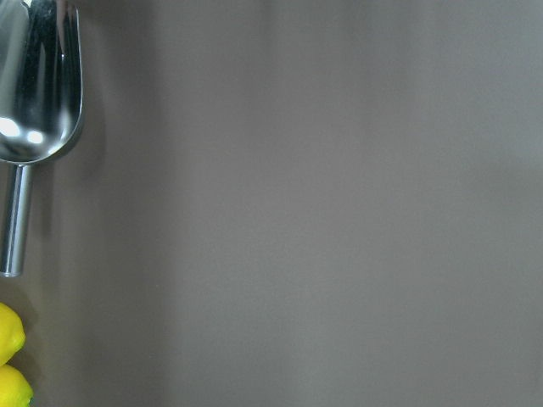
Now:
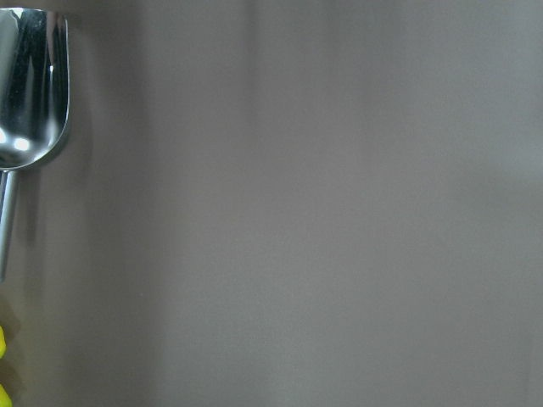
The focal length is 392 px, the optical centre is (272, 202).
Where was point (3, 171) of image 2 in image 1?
[18, 165]
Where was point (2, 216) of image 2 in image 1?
[19, 211]
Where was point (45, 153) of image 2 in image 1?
[60, 146]
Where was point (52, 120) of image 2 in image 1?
[65, 112]
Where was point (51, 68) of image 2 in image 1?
[62, 58]
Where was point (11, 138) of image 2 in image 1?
[24, 131]
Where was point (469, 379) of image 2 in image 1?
[482, 368]
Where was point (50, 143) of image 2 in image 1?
[63, 136]
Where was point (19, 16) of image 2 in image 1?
[29, 5]
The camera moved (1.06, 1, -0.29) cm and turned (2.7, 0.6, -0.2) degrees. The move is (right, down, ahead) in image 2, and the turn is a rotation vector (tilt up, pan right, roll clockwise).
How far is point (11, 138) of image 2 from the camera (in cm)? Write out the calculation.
Same point in image 1: (24, 131)
Lens distortion: small
With the camera's turn undone = (24, 131) rotated by (-2.7, -0.6, 0.2) degrees = (20, 149)
Disparity in y = 149 − 138 = 11 px
Pixels from centre = 149 − 202 = -53 px
Depth = (focal length × move down − pixels from centre × move ahead) ÷ disparity = (392 × 1 − (-53) × (-0.29)) ÷ 11 = (392 − 15.37) ÷ 11 = 376.63 ÷ 11 = 34.2 cm
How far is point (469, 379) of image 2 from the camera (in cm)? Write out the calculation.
Same point in image 1: (482, 368)
Lens distortion: small
With the camera's turn undone = (482, 368) rotated by (-2.7, -0.6, 0.2) degrees = (481, 390)
Disparity in x = 481 − 469 = 12 px
Pixels from centre = 481 − 272 = 209 px
Depth = (focal length × move right − pixels from centre × move ahead) ÷ disparity = (392 × 1.06 − 209 × (-0.29)) ÷ 12 = (415.52 − (-60.61)) ÷ 12 = 476.13 ÷ 12 = 39.7 cm
